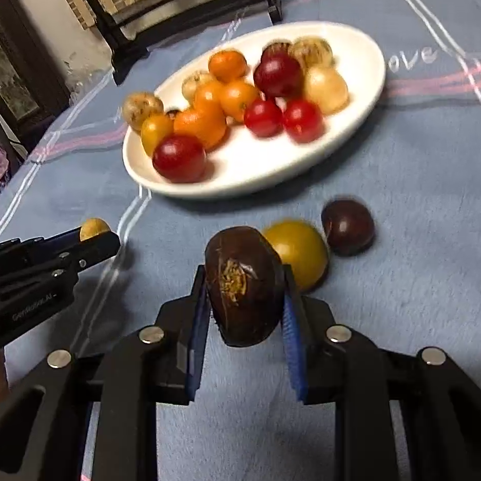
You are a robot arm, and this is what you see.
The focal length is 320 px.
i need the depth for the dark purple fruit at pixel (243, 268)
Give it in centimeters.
It's roughly 10.6 centimeters from the lens.
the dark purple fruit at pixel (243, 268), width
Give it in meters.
It measures about 0.027 meters.
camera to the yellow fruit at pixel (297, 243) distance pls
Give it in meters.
Its depth is about 0.146 meters.
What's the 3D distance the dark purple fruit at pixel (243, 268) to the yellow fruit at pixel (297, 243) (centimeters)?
Estimated: 4.8 centimeters.
